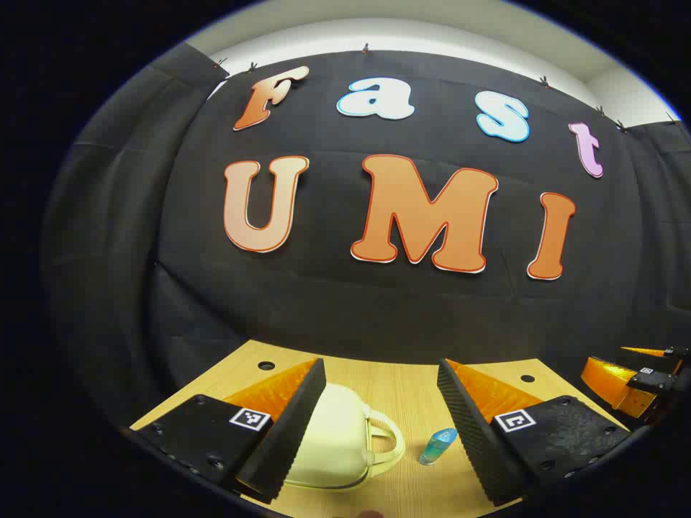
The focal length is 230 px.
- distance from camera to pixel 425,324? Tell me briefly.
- Close to 66.3 cm.
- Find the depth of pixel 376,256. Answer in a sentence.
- The depth is 64.1 cm.
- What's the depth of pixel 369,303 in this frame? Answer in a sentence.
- I'd say 68.2 cm.
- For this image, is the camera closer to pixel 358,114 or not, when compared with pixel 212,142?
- Yes
